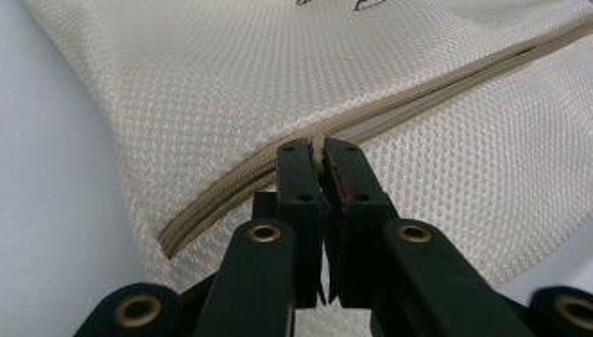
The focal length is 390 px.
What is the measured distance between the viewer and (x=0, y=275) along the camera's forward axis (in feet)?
0.506

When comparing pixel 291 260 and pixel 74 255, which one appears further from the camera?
pixel 74 255

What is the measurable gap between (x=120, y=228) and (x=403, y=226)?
14.5cm

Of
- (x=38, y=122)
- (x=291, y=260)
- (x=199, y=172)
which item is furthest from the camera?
(x=38, y=122)

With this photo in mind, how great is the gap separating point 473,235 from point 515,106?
0.075 m

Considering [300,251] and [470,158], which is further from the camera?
[470,158]

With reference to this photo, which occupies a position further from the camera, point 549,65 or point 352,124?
point 549,65

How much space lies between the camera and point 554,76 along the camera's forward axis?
9.08 inches

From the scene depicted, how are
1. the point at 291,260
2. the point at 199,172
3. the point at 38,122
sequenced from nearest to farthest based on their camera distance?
the point at 291,260 < the point at 199,172 < the point at 38,122

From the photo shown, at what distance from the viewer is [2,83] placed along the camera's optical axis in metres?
0.204

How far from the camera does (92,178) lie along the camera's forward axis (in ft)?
0.615

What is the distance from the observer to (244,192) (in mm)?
126

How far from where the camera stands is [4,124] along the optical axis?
191 mm

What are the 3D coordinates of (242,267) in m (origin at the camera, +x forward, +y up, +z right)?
(0.064, -0.016, -0.009)

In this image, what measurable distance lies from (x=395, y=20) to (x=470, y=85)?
2.24 inches

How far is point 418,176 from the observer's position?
16.4cm

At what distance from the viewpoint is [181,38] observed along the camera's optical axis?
0.207 metres

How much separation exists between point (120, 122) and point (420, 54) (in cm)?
14.2

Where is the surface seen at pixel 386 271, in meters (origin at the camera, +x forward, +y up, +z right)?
(0.073, -0.019, 0.016)

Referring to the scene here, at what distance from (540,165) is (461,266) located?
0.164 m

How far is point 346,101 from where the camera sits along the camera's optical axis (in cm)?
16.1

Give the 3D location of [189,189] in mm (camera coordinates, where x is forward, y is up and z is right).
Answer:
(132, -7, -37)
